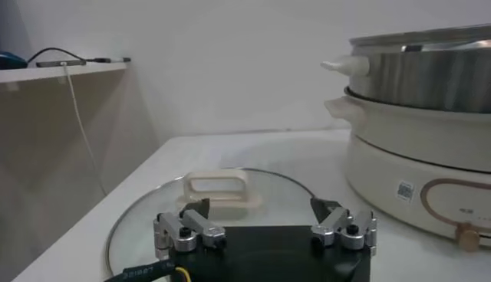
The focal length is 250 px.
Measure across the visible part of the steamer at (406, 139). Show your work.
Physical span ≈ 21.3 cm
Endpoints: (406, 32), (406, 222)
Apparent span = 222 - 32 = 190 px
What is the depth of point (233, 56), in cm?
63.7
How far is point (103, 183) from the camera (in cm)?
80.0
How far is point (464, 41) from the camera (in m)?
0.215
